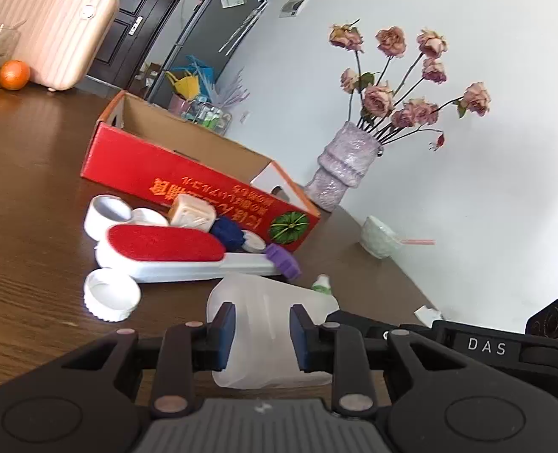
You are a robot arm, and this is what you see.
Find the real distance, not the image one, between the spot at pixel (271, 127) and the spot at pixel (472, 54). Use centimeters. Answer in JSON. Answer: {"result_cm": 113.8}
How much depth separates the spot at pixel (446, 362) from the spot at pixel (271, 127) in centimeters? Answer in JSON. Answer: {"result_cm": 162.0}
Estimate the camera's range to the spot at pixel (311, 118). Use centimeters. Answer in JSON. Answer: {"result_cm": 141.7}
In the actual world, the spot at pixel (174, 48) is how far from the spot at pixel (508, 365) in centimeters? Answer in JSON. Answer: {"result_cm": 324.9}
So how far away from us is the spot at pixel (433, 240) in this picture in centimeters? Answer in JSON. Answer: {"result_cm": 77.5}
